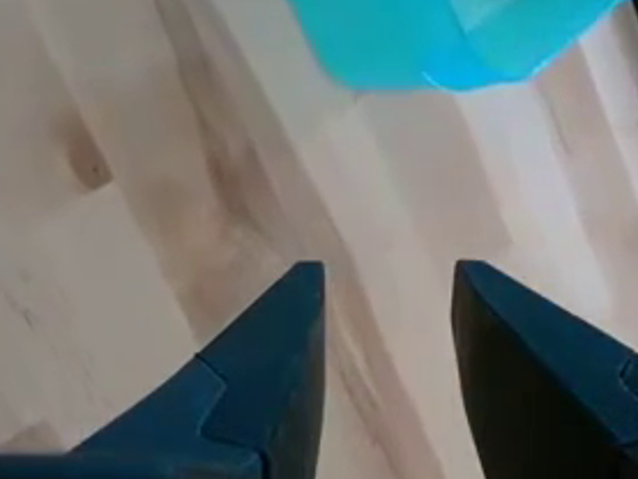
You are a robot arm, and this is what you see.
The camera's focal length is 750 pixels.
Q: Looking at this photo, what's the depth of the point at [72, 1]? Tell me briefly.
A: 197 millimeters, roughly.
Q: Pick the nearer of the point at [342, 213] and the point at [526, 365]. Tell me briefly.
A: The point at [526, 365].
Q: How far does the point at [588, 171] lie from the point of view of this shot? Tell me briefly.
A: Approximately 325 millimeters.
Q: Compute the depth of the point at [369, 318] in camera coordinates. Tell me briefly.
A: It's about 252 millimeters away.
